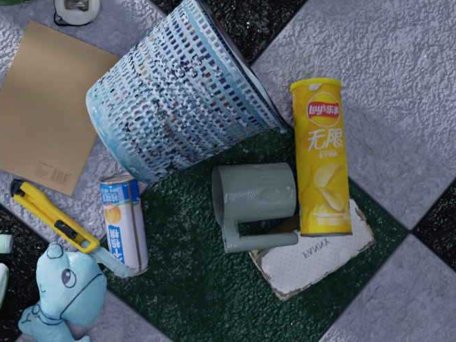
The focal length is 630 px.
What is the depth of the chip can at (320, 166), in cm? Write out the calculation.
Edge pixels: (315, 78), (326, 235)
Physical size across the line of sight ≈ 21.7 cm
Size in pixels = √((326 − 315)² + (235 − 78)²) = 157 px
Distance from the camera = focal length × physical size / size in pixels = 630 × 21.7 / 157 = 87.1 cm
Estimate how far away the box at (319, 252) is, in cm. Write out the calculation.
Edge pixels: (264, 278), (367, 224)
Physical size across the line of sight ≈ 16.9 cm
Size in pixels = √((367 − 264)² + (278 − 224)²) = 116 px
Distance from the camera = focal length × physical size / size in pixels = 630 × 16.9 / 116 = 91.8 cm
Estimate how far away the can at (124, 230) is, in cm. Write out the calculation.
Edge pixels: (121, 173), (135, 275)
Physical size across the line of sight ≈ 14.4 cm
Size in pixels = √((135 − 121)² + (275 − 173)²) = 103 px
Distance from the camera = focal length × physical size / size in pixels = 630 × 14.4 / 103 = 88.1 cm
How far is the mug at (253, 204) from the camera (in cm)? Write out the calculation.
Edge pixels: (255, 163), (255, 249)
Physical size across the line of sight ≈ 12.0 cm
Size in pixels = 249 − 163 = 86 px
Distance from the camera = focal length × physical size / size in pixels = 630 × 12.0 / 86 = 87.9 cm
